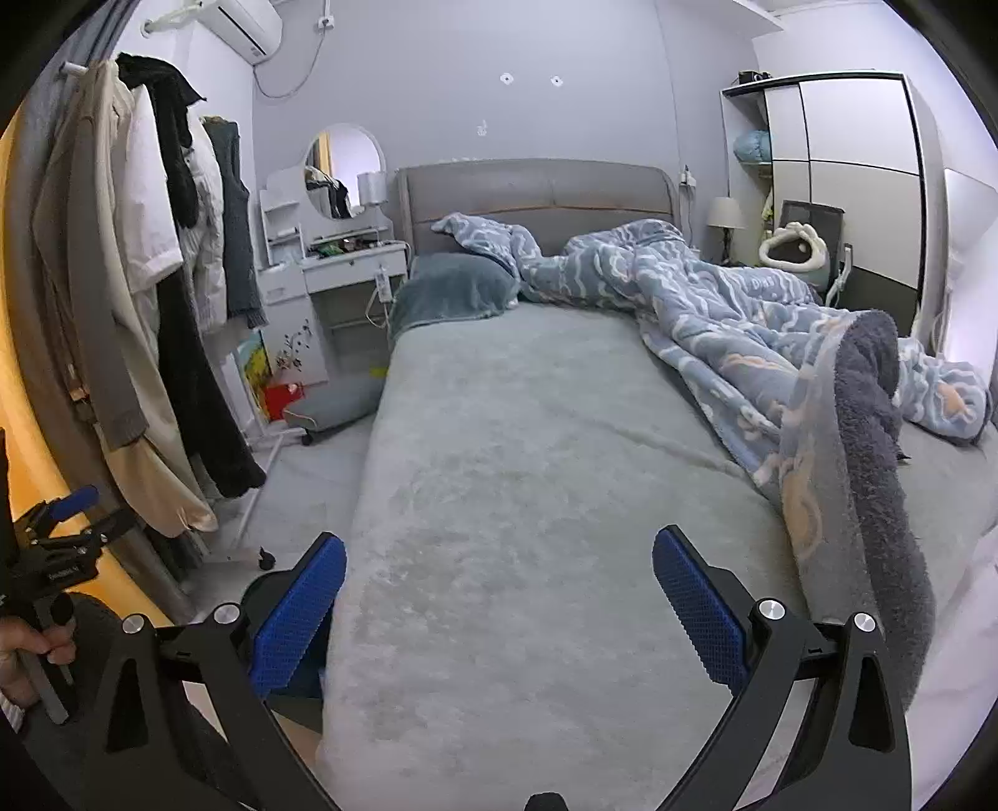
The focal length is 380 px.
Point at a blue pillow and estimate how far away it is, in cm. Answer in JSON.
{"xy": [448, 286], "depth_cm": 115.6}
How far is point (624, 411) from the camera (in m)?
0.541
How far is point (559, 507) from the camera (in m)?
0.379
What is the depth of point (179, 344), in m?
0.540
